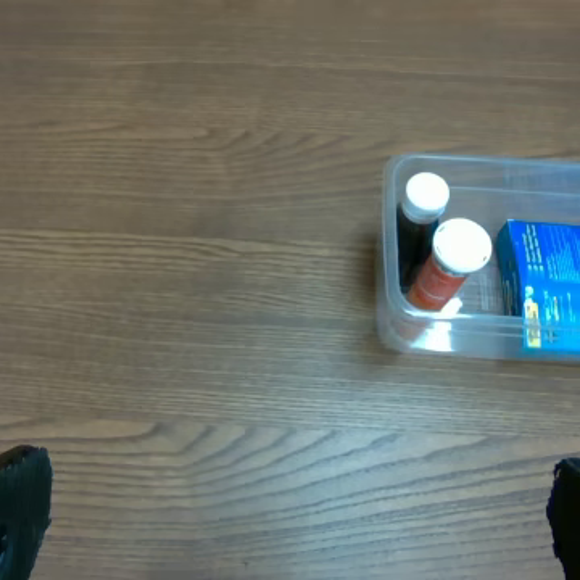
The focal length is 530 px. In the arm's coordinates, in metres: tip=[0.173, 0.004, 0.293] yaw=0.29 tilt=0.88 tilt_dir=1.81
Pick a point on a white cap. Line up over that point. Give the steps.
White cap: at (427, 192)
Going straight down, the gripper lands at: (272, 514)
Error right in the picture ≈ 0.096 m
Error up in the picture ≈ 0.196 m
Picture right, in the arm's axes = (cos(yaw), sin(yaw)) = (cos(0.29), sin(0.29)) = (0.958, 0.286)
Picture up, in the arm's axes = (-sin(yaw), cos(yaw)) = (-0.286, 0.958)
Move = error right × picture right + error up × picture up = 0.096 × (0.958, 0.286) + 0.196 × (-0.286, 0.958) = (0.036, 0.215) m
New position = tip + move = (0.173, 0.004) + (0.036, 0.215) = (0.209, 0.219) m
Length of the move = √(0.036² + 0.215²) = 0.218 m
Lined up before the move (within 0.02 m)? 0.218 ≥ 0.02, so no
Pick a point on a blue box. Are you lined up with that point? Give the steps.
Blue box: at (551, 255)
Going straight down, the gripper lands at: (272, 514)
Error right in the picture ≈ 0.221 m
Error up in the picture ≈ 0.196 m
Picture right, in the arm's axes = (cos(yaw), sin(yaw)) = (cos(0.29), sin(0.29)) = (0.958, 0.286)
Picture up, in the arm's axes = (-sin(yaw), cos(yaw)) = (-0.286, 0.958)
Move = error right × picture right + error up × picture up = 0.221 × (0.958, 0.286) + 0.196 × (-0.286, 0.958) = (0.156, 0.251) m
New position = tip + move = (0.173, 0.004) + (0.156, 0.251) = (0.329, 0.255) m
Length of the move = √(0.156² + 0.251²) = 0.296 m
Lined up (within 0.02 m)? 0.296 ≥ 0.02, so no
